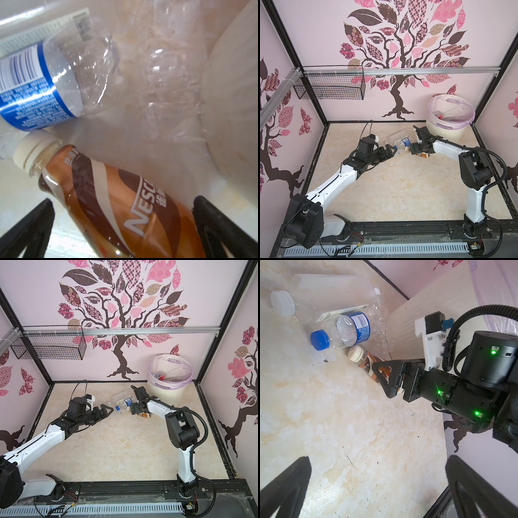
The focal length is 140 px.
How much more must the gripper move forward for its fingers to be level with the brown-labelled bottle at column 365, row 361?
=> Roughly 235 millimetres.
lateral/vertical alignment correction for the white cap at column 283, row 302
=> The move is 128 millimetres to the left and 91 millimetres up.
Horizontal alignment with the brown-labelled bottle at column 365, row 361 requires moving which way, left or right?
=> Left, judging by the image.
